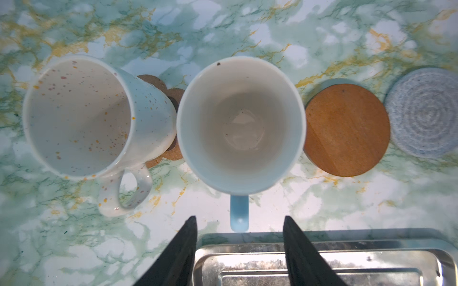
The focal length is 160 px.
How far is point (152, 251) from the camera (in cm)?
22.4
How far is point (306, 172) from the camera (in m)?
0.21
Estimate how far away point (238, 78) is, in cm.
12.1
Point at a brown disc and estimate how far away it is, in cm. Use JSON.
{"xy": [347, 138], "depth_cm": 20.1}
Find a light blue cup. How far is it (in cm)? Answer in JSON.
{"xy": [240, 117], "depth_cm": 20.5}
